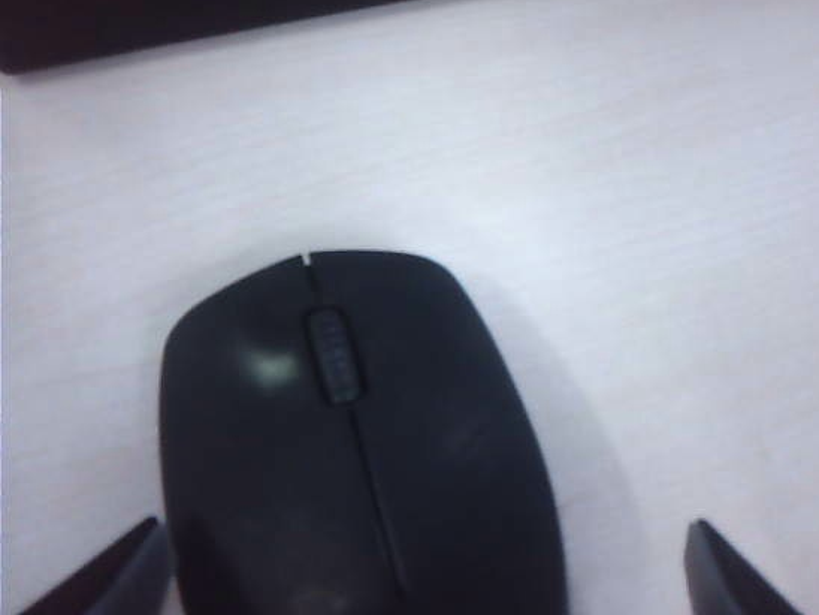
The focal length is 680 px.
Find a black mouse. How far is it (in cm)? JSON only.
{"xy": [360, 443], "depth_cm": 11.0}
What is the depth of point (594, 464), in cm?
14.7
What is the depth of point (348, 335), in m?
0.121
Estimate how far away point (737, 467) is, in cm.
15.3
